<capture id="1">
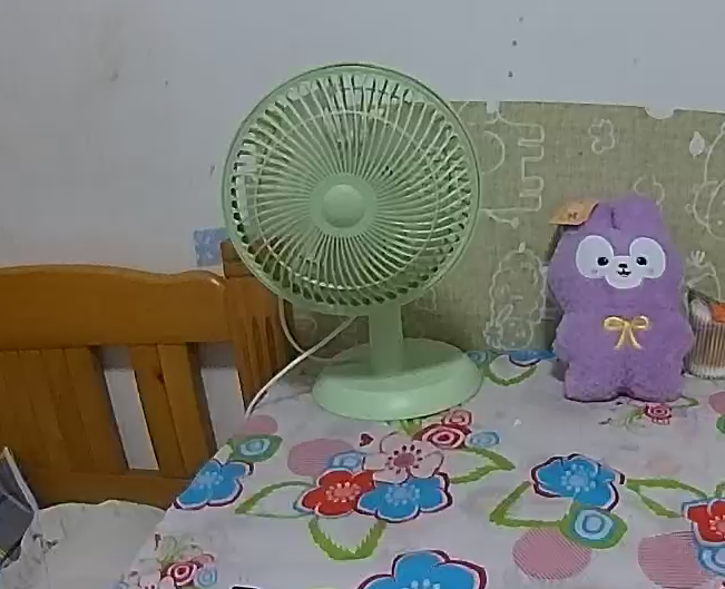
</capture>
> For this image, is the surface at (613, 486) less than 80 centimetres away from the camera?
Yes
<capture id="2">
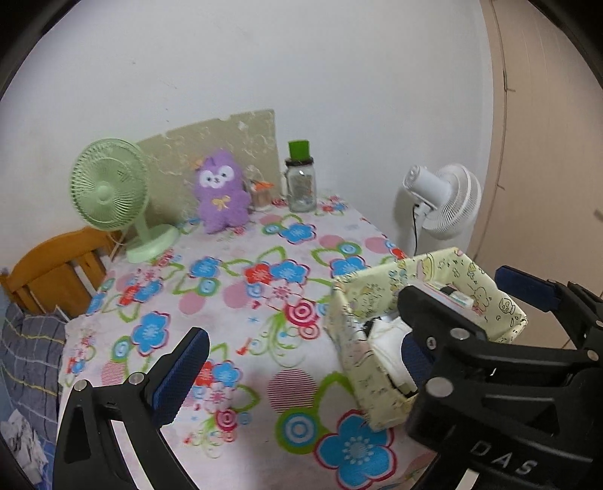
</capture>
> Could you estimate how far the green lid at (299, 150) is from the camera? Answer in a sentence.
It's roughly 51.7 centimetres from the lens.
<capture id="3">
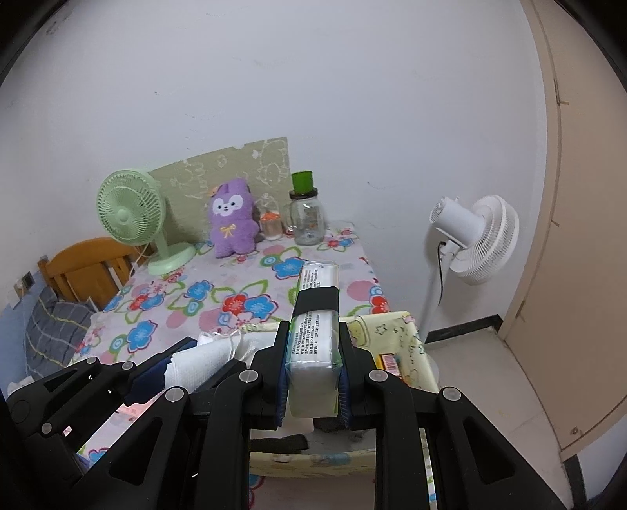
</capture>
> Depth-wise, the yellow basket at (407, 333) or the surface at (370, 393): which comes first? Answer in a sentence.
The closer one is the surface at (370, 393).
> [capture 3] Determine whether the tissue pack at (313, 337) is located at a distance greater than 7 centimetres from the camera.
Yes
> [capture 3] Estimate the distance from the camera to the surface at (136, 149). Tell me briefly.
Roughly 56.7 centimetres from the viewpoint.
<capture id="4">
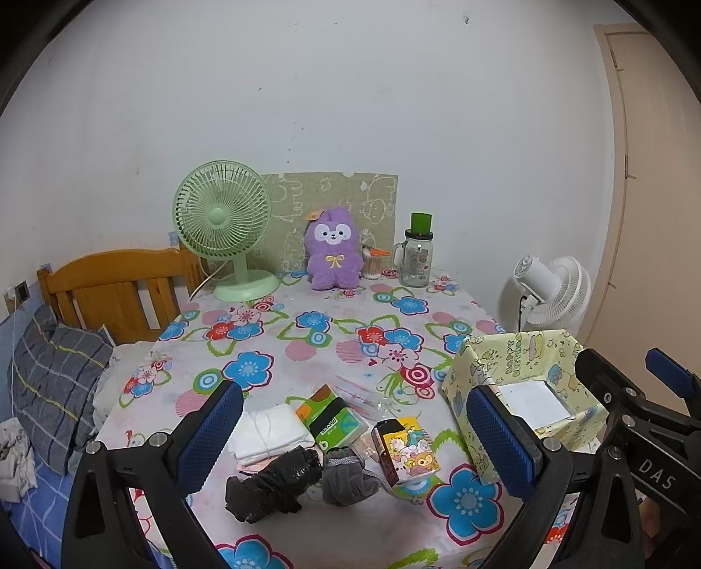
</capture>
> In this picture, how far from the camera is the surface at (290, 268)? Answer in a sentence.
I'd estimate 76.9 centimetres.
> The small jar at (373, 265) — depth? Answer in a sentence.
It's 71.0 centimetres away.
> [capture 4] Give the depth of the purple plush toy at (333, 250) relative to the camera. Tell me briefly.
Maybe 63.7 centimetres.
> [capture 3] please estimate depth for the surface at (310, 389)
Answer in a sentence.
I'd estimate 8.9 centimetres.
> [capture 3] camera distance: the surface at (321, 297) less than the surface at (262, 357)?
No
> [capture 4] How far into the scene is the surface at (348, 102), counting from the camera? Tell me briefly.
Around 57.0 centimetres.
